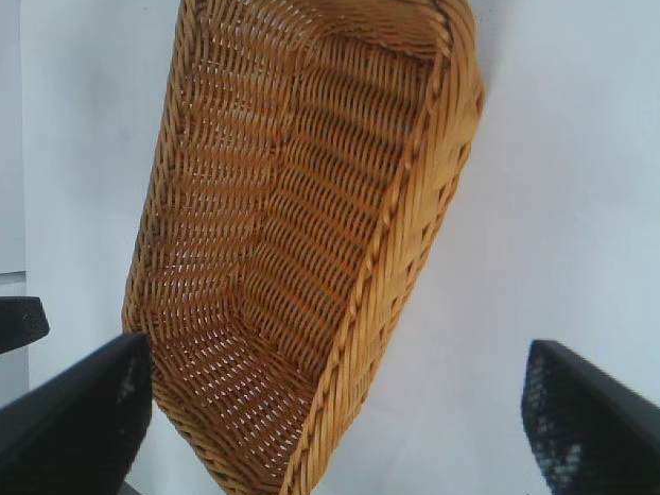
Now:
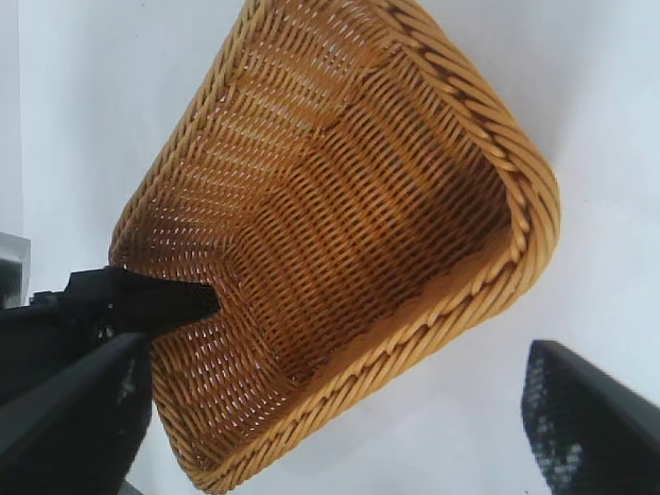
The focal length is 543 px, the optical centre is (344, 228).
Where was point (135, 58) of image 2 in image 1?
[137, 61]
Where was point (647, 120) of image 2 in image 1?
[647, 121]
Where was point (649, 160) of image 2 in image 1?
[650, 162]
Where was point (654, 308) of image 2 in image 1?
[654, 309]
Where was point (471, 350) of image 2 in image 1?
[472, 350]
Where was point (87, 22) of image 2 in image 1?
[89, 25]
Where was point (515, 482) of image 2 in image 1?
[516, 483]
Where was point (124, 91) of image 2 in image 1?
[126, 94]
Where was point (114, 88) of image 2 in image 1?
[116, 91]
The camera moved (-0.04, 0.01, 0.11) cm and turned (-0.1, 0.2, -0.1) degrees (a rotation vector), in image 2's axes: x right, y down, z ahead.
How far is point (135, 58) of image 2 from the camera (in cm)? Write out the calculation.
Match in image 1: (137, 61)
Lens distortion: small
Without the rotation = (137, 61) rotated by (0.1, -0.2, 0.1) degrees = (135, 59)
Disparity in y = 59 - 58 = 1 px, too small to triangulate
Estimated depth ~ 49.4 cm
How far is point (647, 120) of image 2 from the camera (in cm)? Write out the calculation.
Match in image 1: (647, 121)
Lens distortion: small
Without the rotation = (647, 121) rotated by (0.1, -0.2, 0.1) degrees = (645, 121)
Disparity in x = 645 - 647 = -2 px, too small to triangulate
Estimated depth ~ 24.2 cm
